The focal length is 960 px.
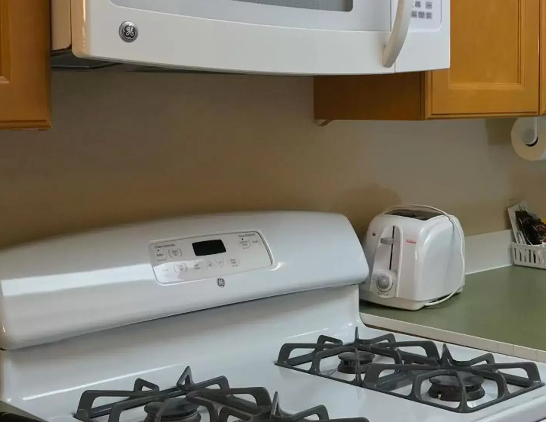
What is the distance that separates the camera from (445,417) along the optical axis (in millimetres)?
1291

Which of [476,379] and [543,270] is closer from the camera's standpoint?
[476,379]

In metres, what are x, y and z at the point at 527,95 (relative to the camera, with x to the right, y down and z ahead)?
(0.52, -0.23, 1.93)

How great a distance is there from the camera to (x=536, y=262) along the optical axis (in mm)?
2308

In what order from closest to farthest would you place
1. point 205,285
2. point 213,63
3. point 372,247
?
1. point 213,63
2. point 205,285
3. point 372,247

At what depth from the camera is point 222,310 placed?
5.45ft

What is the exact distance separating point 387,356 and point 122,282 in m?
0.46

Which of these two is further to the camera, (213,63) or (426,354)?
(426,354)

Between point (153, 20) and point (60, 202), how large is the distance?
0.45 metres

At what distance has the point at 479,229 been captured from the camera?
2.32 metres

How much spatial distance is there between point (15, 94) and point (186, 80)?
537mm

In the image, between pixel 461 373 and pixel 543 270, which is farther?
pixel 543 270

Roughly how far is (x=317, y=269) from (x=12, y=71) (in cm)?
71

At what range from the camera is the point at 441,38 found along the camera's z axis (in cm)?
165

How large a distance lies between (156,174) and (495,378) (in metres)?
0.69

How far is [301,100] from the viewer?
6.36 ft

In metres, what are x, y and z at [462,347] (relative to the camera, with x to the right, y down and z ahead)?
(0.33, 0.24, 1.68)

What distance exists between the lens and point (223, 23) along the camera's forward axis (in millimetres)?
1344

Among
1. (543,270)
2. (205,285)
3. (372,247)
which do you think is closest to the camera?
(205,285)

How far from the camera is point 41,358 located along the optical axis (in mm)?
1452

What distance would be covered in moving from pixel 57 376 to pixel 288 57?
0.58 m

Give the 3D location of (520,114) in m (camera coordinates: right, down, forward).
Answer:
(0.50, -0.20, 1.91)

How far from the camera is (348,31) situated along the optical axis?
1.50 metres
